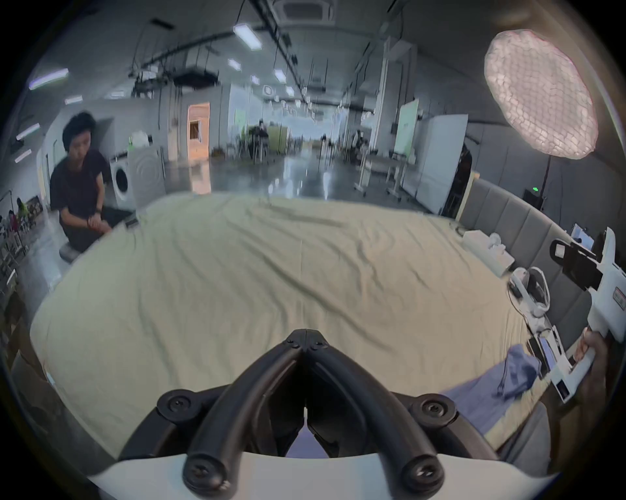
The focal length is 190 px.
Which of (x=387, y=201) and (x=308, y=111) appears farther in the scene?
(x=308, y=111)

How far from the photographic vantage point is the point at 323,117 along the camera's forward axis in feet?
18.92

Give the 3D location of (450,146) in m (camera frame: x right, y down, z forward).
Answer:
(2.184, -1.659, 2.094)

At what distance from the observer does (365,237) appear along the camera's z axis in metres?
0.65

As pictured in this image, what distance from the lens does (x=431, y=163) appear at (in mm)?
2713

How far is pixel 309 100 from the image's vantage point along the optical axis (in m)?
5.47

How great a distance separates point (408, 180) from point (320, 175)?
204.2 cm

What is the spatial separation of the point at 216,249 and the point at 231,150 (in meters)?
6.50

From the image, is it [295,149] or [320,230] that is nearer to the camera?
[320,230]

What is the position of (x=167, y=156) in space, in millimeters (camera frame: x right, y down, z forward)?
(-5420, -3508, 4879)

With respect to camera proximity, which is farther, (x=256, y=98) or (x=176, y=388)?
(x=256, y=98)

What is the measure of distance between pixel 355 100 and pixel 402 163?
460.1 centimetres

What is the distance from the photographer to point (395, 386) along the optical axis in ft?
0.77

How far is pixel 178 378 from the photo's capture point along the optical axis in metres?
0.20

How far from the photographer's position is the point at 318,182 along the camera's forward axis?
3471mm

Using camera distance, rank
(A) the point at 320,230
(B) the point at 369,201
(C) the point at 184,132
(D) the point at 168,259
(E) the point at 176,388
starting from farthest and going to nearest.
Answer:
1. (C) the point at 184,132
2. (B) the point at 369,201
3. (A) the point at 320,230
4. (D) the point at 168,259
5. (E) the point at 176,388

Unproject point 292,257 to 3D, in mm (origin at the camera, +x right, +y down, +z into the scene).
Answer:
(-57, 18, 503)

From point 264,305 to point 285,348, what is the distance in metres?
0.29

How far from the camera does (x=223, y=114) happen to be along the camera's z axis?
4986 millimetres

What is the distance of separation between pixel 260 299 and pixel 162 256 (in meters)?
0.35

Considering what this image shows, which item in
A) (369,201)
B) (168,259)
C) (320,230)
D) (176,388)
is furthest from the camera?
(369,201)

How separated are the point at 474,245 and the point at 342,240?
2.260 ft

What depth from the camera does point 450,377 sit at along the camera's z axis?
0.24 metres
